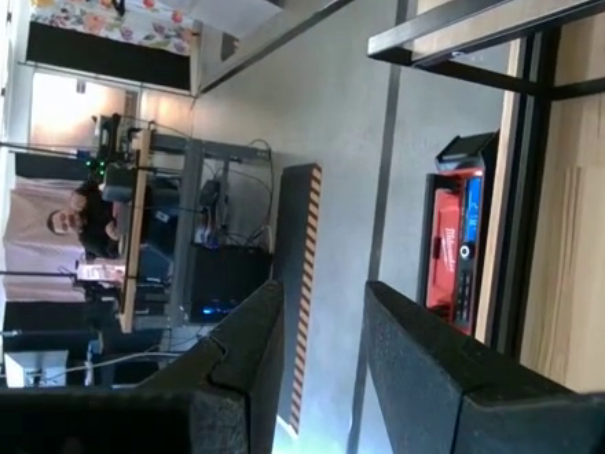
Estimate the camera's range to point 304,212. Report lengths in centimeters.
Roughly 259.9 cm.
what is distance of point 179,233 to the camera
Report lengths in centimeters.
Roughly 280.8 cm.
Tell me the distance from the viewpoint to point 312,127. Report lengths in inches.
Roughly 101.9 in.
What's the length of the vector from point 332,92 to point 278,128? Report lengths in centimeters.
Roughly 69.6 cm.
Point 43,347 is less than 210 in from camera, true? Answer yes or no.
Yes.
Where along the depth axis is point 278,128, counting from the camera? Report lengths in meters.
Roughly 3.031 m.
